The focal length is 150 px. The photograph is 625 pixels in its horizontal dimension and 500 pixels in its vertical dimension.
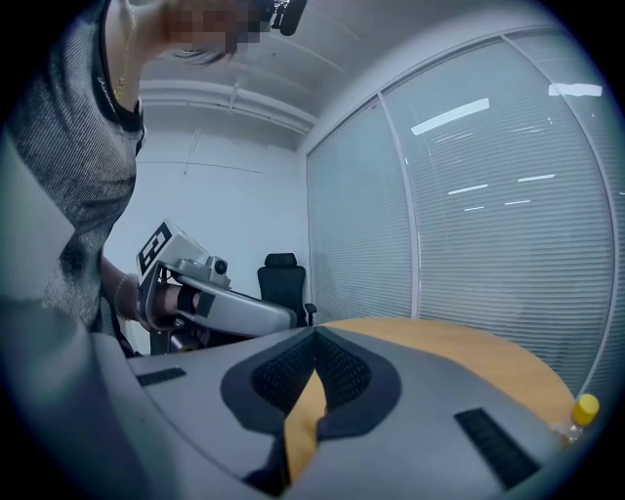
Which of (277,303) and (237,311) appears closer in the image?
(237,311)

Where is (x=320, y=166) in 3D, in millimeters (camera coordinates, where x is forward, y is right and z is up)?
(1447, 74, 946)

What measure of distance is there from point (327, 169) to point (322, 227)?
594 mm

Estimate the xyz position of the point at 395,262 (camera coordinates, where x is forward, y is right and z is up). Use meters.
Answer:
(0.842, 0.508, -0.049)

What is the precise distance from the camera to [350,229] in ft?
3.782

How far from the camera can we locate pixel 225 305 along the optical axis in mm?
99

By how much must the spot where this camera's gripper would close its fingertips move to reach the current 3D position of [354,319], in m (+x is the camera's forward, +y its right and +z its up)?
(0.660, 0.230, -0.312)

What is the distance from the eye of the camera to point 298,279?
5.207ft

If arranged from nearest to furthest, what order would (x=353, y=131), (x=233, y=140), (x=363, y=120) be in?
(x=363, y=120)
(x=353, y=131)
(x=233, y=140)

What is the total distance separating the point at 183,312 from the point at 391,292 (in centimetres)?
99.7

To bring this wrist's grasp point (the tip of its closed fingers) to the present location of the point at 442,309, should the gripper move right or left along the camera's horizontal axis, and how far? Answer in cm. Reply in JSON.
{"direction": "right", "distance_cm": 68.1}

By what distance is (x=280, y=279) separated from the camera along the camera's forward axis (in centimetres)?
156.2

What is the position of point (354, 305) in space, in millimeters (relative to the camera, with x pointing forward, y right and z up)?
(1124, 321, -408)

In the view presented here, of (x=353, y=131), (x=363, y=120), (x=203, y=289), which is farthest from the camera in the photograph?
(x=353, y=131)

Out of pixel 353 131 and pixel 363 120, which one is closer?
pixel 363 120

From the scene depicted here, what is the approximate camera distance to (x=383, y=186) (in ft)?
2.914

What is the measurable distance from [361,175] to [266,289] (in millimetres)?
1410

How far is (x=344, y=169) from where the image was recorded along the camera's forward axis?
3.850 feet

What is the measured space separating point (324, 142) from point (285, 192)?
771mm

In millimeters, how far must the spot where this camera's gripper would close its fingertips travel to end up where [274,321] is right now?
23

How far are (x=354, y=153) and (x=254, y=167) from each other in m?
1.246

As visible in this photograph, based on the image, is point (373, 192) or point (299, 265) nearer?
point (373, 192)

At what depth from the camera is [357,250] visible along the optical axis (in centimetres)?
109.6

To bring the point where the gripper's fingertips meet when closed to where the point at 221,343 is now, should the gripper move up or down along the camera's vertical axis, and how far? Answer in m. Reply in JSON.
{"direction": "down", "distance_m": 0.038}

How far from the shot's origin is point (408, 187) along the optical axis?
741 mm

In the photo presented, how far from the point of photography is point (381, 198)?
909 mm

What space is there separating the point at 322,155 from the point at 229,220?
4.036 feet
